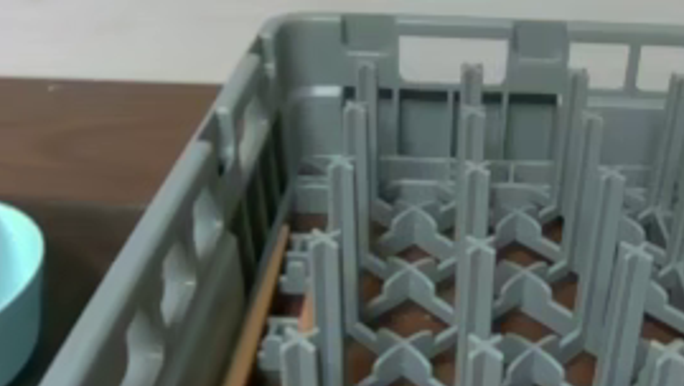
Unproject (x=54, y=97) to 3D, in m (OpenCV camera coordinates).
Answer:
(-0.202, -0.068, 0.622)

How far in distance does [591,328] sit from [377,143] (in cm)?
15.6

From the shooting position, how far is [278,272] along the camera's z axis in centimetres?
37.4

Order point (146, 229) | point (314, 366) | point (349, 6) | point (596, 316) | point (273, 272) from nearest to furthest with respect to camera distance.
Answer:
1. point (314, 366)
2. point (146, 229)
3. point (596, 316)
4. point (273, 272)
5. point (349, 6)

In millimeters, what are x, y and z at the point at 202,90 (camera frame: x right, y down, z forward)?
(-100, -76, 628)

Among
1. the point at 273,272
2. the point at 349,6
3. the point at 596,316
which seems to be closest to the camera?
the point at 596,316

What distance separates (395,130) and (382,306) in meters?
0.114

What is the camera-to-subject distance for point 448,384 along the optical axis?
0.322 meters

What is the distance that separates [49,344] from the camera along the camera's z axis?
37.3 cm

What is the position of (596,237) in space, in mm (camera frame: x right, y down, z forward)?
(104, 18, 325)

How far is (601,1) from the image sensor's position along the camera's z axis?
22.33 inches

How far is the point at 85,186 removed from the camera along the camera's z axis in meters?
0.503

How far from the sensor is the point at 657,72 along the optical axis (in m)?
0.526

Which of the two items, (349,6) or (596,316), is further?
(349,6)

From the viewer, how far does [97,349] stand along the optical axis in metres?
0.221

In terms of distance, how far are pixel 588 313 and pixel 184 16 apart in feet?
1.303

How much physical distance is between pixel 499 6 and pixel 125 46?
0.904 feet

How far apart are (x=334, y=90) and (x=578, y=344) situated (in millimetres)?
187

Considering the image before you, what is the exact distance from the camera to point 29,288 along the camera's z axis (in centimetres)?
33.3

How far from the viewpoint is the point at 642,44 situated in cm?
41.0

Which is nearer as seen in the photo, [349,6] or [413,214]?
[413,214]

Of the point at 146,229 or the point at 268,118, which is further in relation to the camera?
the point at 268,118

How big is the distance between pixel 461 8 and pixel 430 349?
32.4 cm
